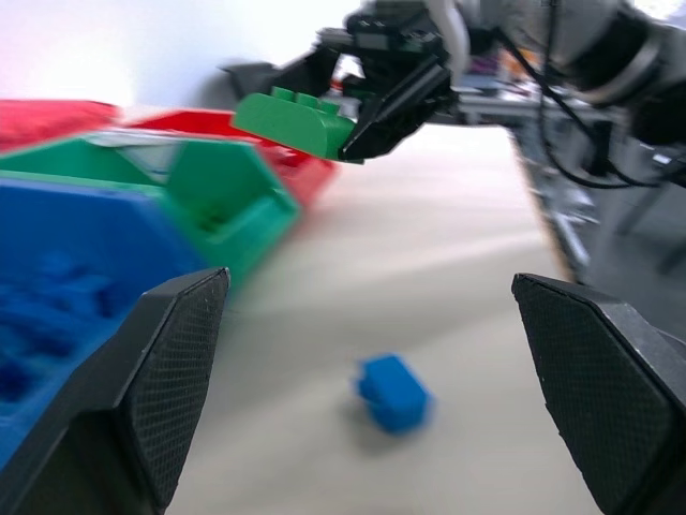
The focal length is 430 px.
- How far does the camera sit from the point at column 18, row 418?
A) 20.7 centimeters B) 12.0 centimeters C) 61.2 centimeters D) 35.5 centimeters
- B)
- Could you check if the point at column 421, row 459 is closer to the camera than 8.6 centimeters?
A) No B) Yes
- A)
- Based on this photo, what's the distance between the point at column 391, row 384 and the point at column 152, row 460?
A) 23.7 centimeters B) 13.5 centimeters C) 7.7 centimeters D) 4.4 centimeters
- B)
